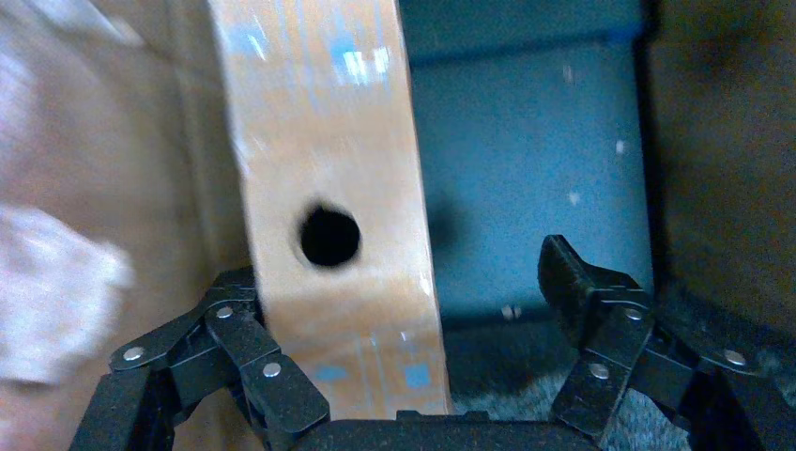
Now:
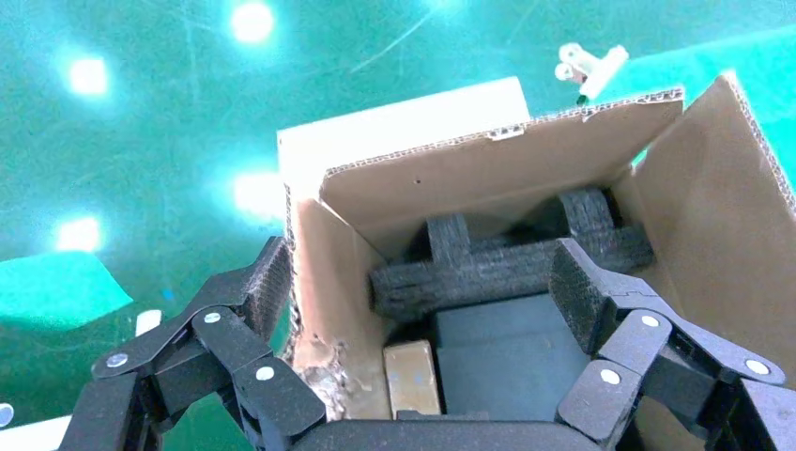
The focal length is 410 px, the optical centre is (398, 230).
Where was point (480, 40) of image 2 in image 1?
out of view
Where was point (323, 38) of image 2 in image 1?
out of view
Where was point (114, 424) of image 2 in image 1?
on the gripper
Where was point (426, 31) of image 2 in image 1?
out of view
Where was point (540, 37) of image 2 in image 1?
out of view
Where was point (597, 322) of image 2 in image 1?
on the gripper
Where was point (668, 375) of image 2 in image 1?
on the gripper
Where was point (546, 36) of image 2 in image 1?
out of view
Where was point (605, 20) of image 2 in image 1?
out of view
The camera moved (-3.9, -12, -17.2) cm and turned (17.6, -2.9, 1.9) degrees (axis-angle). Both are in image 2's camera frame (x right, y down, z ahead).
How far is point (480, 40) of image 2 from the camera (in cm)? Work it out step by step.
Match in image 1: out of view, so can't triangulate
Depth by eye ≈ 43.8 cm
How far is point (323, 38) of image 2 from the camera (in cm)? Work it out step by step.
Match in image 1: out of view, so can't triangulate
Depth by eye ≈ 46.0 cm
